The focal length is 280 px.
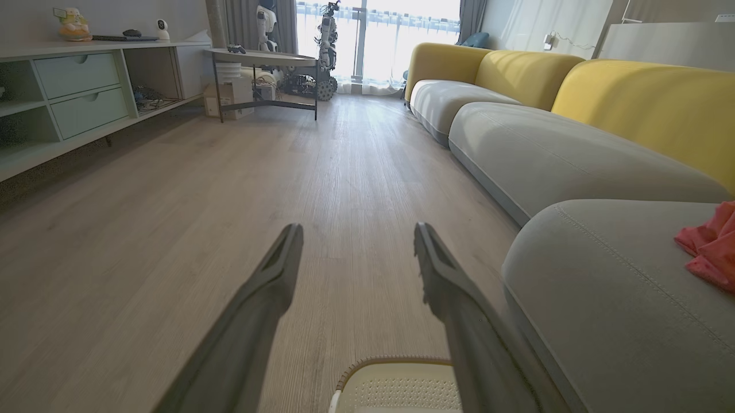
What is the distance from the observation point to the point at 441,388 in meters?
0.45

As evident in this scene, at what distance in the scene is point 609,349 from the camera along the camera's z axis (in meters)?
0.40

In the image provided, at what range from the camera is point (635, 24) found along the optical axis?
1510 mm

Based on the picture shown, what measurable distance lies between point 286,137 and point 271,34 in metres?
2.03

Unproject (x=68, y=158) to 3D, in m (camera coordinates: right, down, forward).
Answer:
(-1.449, -0.192, 1.314)

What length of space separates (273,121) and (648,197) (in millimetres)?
2139

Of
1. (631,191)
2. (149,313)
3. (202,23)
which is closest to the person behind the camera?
(149,313)

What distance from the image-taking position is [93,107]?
1.15 metres

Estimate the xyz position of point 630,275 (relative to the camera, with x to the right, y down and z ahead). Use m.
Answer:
(0.400, 0.117, 0.406)

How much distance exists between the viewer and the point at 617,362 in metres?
0.39

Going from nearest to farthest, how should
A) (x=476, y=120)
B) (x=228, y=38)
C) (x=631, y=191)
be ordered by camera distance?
(x=631, y=191) → (x=476, y=120) → (x=228, y=38)

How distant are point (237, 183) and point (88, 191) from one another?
0.56 meters

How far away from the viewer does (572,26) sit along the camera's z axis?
77.51 inches

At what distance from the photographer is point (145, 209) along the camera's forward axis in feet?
3.28

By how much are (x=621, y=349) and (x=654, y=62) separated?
1.79 metres

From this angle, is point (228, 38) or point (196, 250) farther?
point (228, 38)

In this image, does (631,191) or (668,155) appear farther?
(668,155)

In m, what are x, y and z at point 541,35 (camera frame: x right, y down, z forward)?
(1.479, -1.362, 2.300)

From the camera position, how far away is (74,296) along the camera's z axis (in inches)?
25.74

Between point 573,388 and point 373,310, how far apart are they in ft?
1.36

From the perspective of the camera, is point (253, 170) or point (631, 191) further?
point (253, 170)

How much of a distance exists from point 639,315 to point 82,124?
1.77 meters

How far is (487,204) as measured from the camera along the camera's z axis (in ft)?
4.13
